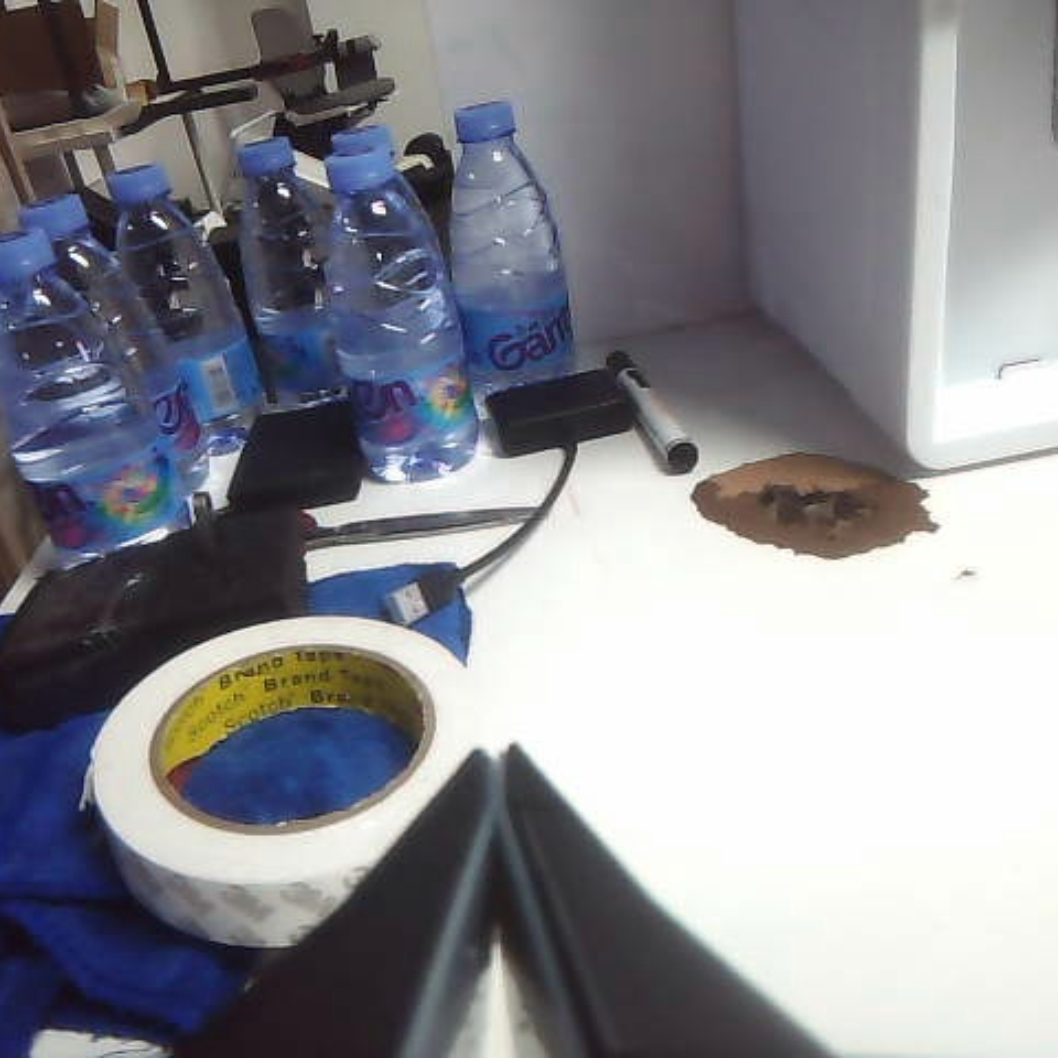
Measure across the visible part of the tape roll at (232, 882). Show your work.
Actual size ≈ 11.4 cm
Edge pixels: (141, 903), (386, 625)
Apparent size = sqrt((386 - 141)^2 + (903 - 625)^2) = 371 px
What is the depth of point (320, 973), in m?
0.067
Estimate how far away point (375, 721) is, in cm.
32.7
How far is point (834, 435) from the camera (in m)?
0.494
